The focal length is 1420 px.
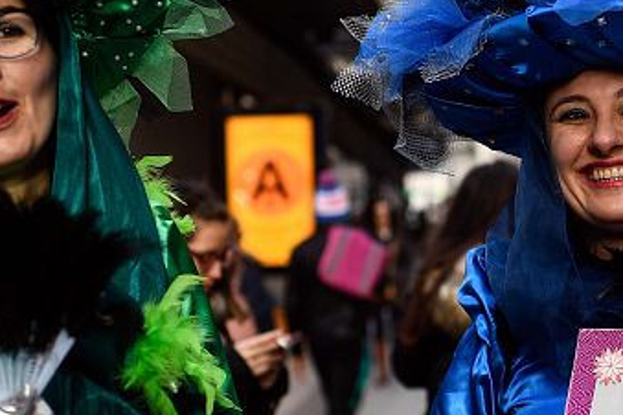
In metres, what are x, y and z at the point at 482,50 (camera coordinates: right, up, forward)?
(0.28, 0.25, 2.28)

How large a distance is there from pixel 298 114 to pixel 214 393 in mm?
9197

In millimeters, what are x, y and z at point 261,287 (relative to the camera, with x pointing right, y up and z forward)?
(-241, -393, 7020)

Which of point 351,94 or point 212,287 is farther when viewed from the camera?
point 212,287

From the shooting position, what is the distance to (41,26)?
86.1 inches

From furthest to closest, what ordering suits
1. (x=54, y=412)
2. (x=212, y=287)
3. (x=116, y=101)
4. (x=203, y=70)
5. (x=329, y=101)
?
(x=329, y=101), (x=203, y=70), (x=212, y=287), (x=116, y=101), (x=54, y=412)

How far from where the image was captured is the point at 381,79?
2474 millimetres

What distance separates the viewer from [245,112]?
452 inches

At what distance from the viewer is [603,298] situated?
2251 millimetres

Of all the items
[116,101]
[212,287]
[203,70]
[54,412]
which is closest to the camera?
[54,412]

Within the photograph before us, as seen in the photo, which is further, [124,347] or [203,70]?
[203,70]

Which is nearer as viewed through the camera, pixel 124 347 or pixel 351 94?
pixel 124 347

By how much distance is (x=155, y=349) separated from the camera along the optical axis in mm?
2082

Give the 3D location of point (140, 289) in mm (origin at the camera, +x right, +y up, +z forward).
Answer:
(-253, -122, 2151)

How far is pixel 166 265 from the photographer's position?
7.54 ft

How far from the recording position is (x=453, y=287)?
439 cm

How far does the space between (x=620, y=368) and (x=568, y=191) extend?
0.31 m

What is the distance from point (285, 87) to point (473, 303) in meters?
17.6

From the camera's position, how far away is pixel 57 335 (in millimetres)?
1941

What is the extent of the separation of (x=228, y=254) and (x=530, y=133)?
7.58 feet

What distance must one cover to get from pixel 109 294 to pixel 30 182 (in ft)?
0.88

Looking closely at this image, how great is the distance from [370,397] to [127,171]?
37.8 ft

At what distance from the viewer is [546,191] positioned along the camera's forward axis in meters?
2.27
